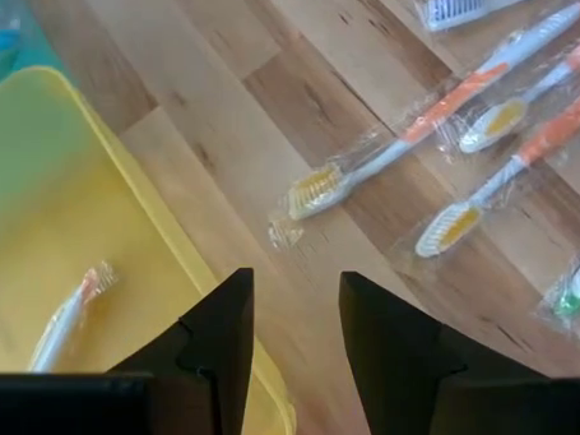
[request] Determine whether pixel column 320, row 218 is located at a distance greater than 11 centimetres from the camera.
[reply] yes
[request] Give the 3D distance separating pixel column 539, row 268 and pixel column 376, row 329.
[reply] approximately 13.9 centimetres
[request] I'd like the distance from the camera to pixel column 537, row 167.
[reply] approximately 19.7 centimetres
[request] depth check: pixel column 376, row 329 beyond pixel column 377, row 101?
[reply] no
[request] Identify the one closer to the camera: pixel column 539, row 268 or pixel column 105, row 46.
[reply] pixel column 539, row 268
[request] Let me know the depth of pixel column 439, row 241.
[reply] approximately 18.8 centimetres
